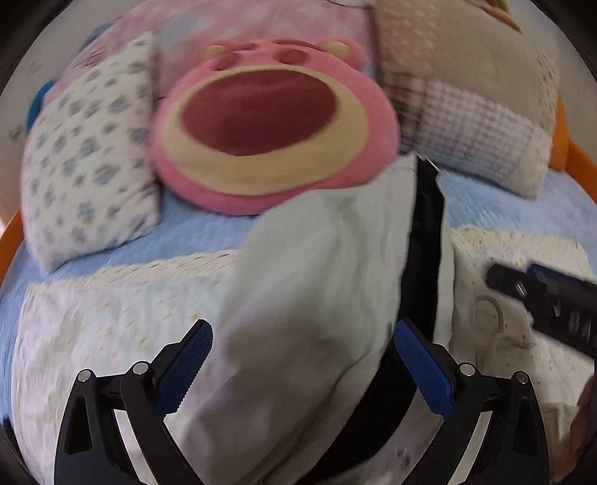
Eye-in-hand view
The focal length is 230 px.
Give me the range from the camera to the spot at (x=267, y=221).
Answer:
Looks like 6.9 inches.
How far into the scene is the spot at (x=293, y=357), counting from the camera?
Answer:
Around 4.6 inches.
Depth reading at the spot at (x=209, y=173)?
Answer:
8.8 inches.
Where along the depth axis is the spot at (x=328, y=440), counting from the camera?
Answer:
It's roughly 3.7 inches from the lens.
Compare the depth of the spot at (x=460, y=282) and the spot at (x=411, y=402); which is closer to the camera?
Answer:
The spot at (x=411, y=402) sits closer.
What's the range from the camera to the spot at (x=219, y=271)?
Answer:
The depth is 8.6 inches.
